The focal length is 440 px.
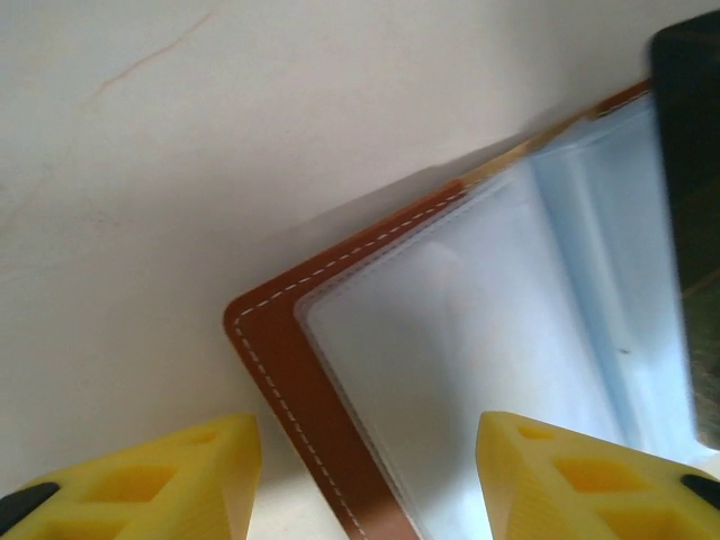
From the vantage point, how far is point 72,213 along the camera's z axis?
0.081 metres

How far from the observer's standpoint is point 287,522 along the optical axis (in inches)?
4.10

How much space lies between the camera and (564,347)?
0.371 ft

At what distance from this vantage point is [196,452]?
0.073 m

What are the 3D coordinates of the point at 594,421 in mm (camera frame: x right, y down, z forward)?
(64, 41, 120)

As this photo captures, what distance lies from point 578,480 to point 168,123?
9.5 cm

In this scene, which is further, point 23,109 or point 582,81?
point 582,81

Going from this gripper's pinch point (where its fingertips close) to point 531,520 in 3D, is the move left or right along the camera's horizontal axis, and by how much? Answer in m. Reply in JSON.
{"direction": "right", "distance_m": 0.024}

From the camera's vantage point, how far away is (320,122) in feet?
0.300

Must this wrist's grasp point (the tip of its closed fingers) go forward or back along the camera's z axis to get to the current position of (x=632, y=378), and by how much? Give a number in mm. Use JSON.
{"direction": "forward", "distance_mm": 26}

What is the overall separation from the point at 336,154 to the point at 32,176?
0.185 ft

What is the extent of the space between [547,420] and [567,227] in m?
0.050

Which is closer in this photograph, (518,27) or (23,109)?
(23,109)

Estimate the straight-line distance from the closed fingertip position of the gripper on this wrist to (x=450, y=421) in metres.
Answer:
0.024

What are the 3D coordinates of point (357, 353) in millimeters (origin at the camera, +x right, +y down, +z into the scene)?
(-1, 19, 97)

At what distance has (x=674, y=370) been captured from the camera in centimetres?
12.1

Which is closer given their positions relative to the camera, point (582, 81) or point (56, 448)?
point (56, 448)

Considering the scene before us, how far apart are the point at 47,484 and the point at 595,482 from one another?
8.3cm

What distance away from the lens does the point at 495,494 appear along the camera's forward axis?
0.269 ft

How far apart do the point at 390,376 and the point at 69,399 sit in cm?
6.6

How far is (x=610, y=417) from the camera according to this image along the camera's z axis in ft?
0.398

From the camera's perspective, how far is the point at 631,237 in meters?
0.113

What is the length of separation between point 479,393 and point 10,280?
0.101 metres

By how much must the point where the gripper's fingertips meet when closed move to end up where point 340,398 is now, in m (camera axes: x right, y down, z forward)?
(-0.006, -0.006, 0.005)

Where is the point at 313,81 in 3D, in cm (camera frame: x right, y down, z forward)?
(-1.0, -3.8, 9.0)
